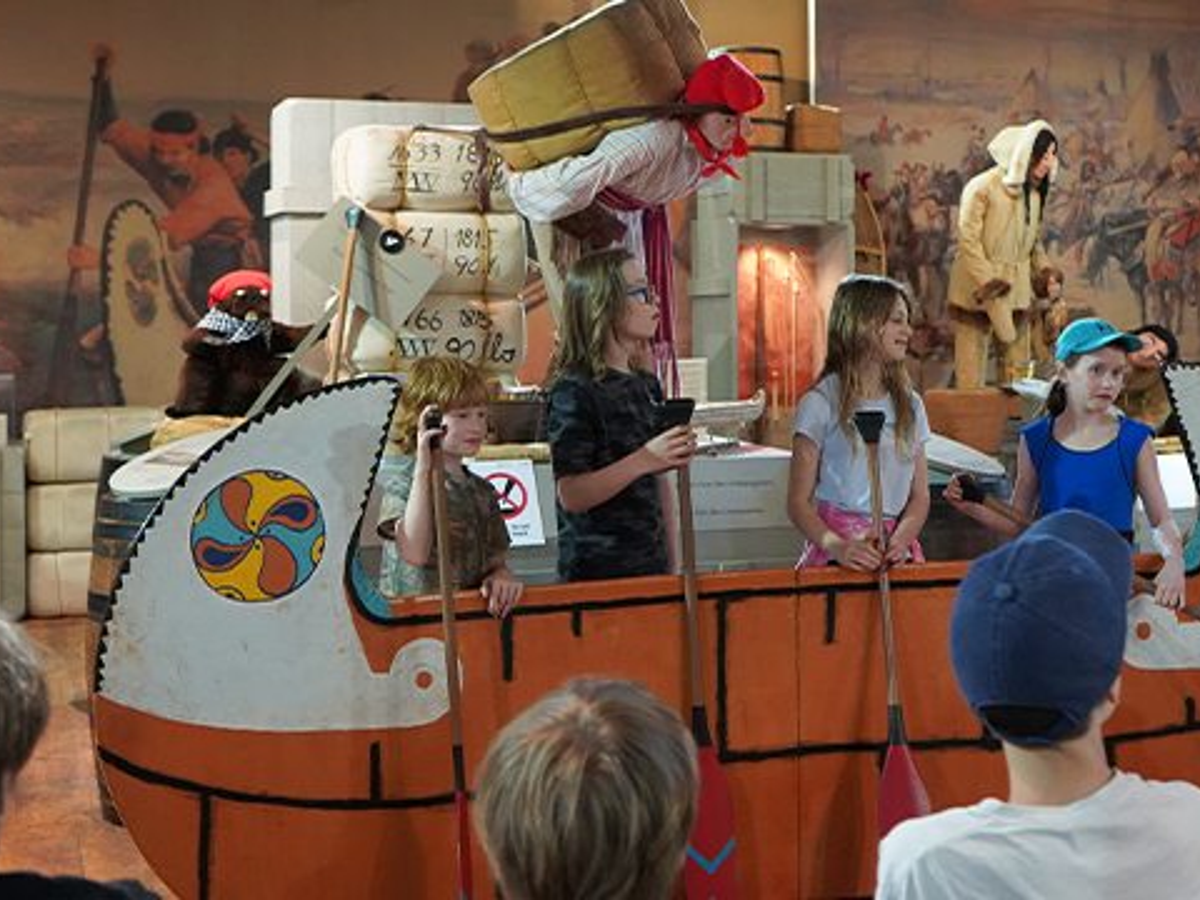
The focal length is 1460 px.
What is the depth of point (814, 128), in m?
8.42
